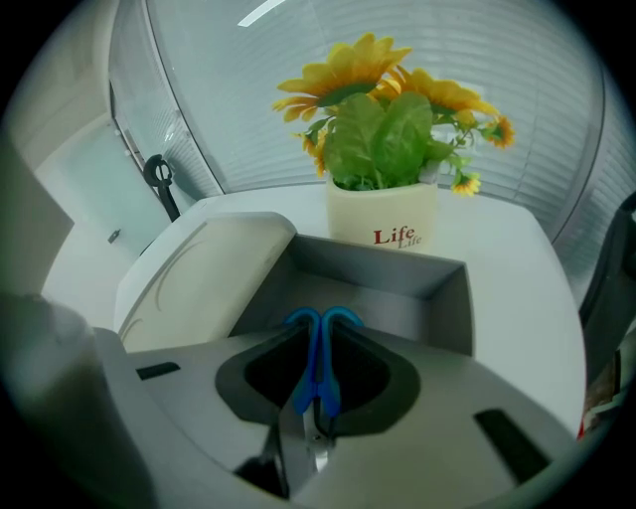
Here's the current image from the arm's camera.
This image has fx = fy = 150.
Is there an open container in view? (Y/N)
Y
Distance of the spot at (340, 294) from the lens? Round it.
approximately 14 cm
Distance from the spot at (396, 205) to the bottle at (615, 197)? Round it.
bottle not found
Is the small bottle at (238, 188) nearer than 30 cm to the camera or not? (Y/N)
no small bottle visible
